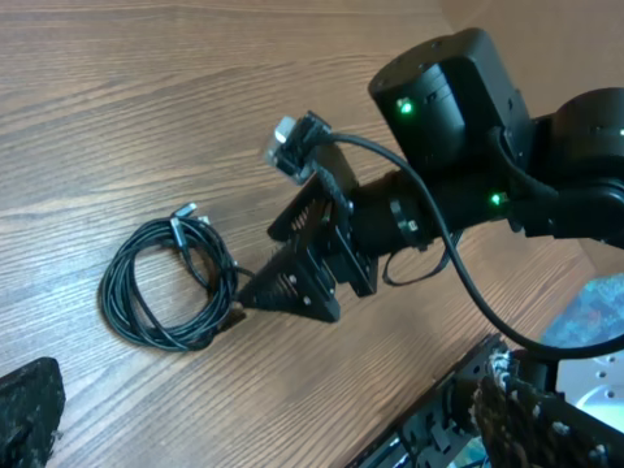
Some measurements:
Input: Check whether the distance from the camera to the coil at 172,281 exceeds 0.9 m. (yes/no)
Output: No.
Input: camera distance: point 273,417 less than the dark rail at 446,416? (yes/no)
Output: Yes.
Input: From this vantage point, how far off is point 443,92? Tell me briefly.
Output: 0.243 m from the camera.
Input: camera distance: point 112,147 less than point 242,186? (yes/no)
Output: Yes.
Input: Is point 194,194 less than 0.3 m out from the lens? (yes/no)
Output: No.
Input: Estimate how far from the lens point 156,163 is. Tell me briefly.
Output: 0.450 m or so.
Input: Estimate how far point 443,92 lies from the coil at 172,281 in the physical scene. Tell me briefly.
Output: About 0.302 m, straight-line.
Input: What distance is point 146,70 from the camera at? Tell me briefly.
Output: Roughly 0.482 m.
